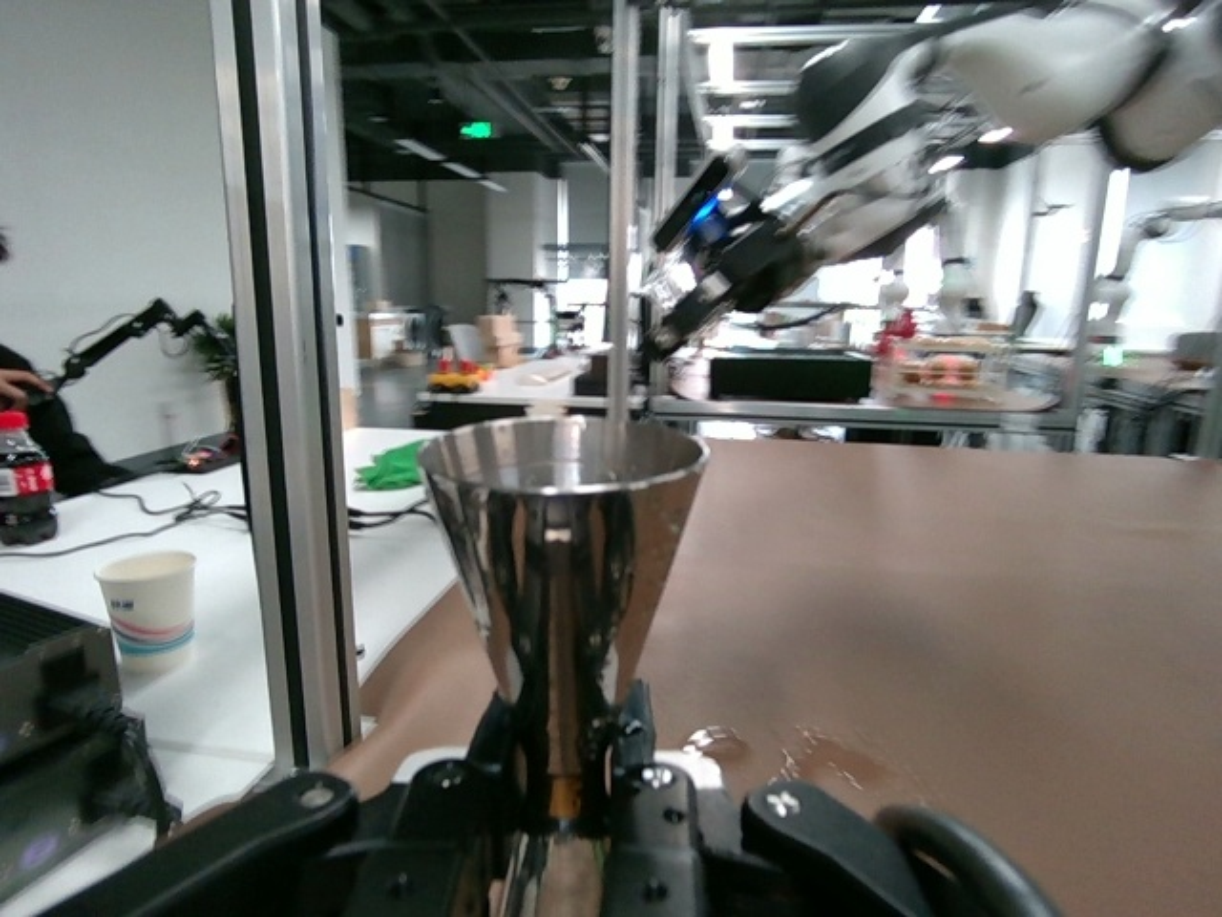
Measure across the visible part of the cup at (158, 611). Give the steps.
Real size ~ 9.6 cm
Endpoints: (142, 555), (175, 665)
Apparent size = sqrt((175 - 142)**2 + (665 - 555)**2) = 115 px
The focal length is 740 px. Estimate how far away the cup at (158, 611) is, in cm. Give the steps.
Distance = focal length * real size / apparent size = 740 * 9.6 / 115 = 61.8 cm
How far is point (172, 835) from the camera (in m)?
0.387
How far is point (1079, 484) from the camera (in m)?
1.217
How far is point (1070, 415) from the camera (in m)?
2.003
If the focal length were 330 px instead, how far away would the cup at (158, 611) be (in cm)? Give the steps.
Distance = focal length * real size / apparent size = 330 * 9.6 / 115 = 27.5 cm
